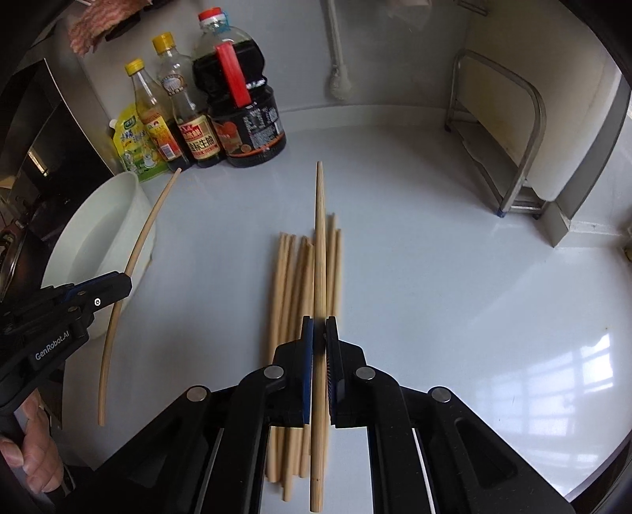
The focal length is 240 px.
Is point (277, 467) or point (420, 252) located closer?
point (277, 467)

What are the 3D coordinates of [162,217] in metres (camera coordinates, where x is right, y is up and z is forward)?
(-0.246, 0.082, 0.323)

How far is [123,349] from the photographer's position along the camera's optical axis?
0.22 m

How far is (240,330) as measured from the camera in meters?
0.21

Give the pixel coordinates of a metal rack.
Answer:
[514, 138]

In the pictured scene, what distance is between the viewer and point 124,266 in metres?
0.22

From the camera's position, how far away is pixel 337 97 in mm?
319

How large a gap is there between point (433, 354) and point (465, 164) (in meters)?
0.28

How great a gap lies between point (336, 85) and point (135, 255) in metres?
0.35

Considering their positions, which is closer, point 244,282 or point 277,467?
point 277,467

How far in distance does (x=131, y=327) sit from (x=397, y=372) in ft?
0.99

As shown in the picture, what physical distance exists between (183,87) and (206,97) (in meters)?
0.04

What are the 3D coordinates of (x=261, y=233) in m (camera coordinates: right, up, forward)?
(-0.064, 0.040, 0.270)

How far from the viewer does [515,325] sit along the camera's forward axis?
17.3 centimetres

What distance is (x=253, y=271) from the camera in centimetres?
24.6

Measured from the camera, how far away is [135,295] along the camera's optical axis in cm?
25.5

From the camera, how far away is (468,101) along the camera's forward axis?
24.4 centimetres

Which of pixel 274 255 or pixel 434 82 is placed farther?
pixel 434 82
